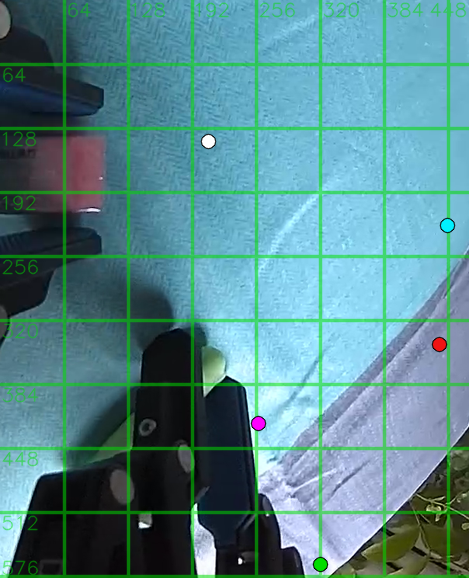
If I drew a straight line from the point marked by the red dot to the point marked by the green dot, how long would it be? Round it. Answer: 0.15 m
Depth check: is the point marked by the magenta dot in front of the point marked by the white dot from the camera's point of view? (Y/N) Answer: N
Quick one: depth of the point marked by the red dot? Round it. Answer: 0.25 m
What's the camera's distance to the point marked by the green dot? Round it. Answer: 0.25 m
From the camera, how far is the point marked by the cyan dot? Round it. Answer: 0.23 m
